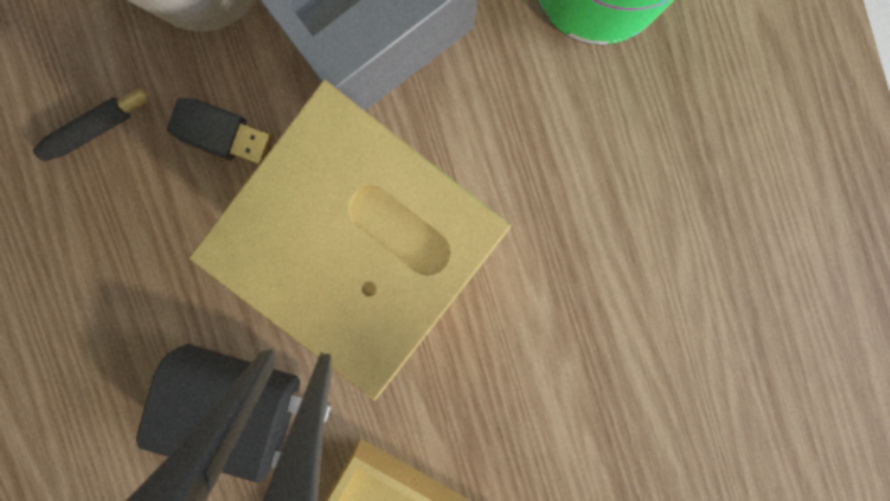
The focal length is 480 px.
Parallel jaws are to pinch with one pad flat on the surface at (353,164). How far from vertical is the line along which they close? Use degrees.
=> 0
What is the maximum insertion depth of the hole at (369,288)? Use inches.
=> 0.2
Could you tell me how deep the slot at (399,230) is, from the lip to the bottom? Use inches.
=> 0.2
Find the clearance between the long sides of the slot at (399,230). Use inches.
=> 0.5
